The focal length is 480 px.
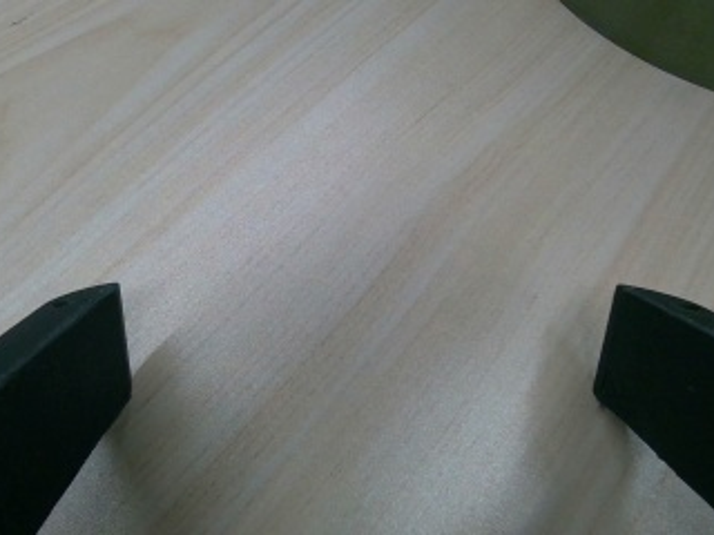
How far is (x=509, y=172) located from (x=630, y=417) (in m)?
0.063

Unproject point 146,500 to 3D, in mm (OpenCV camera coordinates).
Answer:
(-39, 43, 85)

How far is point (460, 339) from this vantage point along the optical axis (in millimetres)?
104

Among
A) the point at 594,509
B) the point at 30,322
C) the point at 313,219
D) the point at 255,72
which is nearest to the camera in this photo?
the point at 30,322

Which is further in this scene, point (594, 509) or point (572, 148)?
point (572, 148)

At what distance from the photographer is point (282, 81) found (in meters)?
0.134

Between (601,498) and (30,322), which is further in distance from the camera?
(601,498)

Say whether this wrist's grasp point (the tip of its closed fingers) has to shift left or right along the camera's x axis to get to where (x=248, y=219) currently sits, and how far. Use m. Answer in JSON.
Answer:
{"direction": "left", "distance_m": 0.027}

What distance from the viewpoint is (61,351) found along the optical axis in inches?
2.44

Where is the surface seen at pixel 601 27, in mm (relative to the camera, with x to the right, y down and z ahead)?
(73, -72, 151)

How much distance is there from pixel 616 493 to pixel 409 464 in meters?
0.038

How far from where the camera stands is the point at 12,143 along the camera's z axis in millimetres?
118

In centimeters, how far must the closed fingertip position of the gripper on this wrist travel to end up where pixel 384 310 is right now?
0.9

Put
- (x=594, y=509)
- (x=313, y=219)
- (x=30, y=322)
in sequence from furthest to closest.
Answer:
(x=313, y=219)
(x=594, y=509)
(x=30, y=322)

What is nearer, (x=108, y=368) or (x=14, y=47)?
(x=108, y=368)

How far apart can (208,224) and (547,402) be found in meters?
0.083

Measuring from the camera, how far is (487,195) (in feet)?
0.399

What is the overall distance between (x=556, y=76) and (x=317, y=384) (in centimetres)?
11.1

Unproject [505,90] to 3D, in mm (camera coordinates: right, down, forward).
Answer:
(41, -50, 138)

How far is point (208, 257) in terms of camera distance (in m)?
0.108

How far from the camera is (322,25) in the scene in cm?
14.6

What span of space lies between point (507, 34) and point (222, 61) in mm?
86

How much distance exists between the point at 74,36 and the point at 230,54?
48 mm

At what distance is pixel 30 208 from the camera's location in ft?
0.360

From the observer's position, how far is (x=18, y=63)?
0.428 ft

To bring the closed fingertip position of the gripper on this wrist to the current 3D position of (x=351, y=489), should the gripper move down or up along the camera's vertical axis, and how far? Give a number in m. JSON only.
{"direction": "down", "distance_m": 0.035}

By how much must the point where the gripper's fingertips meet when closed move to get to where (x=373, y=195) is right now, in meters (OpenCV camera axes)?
(0.003, -0.024, 0.006)
